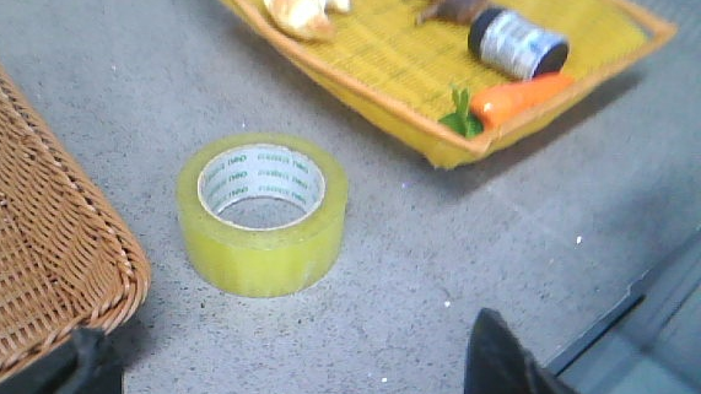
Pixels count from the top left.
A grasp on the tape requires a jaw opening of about one hundred two millimetres.
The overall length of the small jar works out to eighty-six millimetres.
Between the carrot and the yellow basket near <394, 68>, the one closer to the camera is the carrot.
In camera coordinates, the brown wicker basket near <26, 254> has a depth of three hundred eighty millimetres.
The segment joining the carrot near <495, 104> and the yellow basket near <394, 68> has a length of one hundred thirty millimetres.
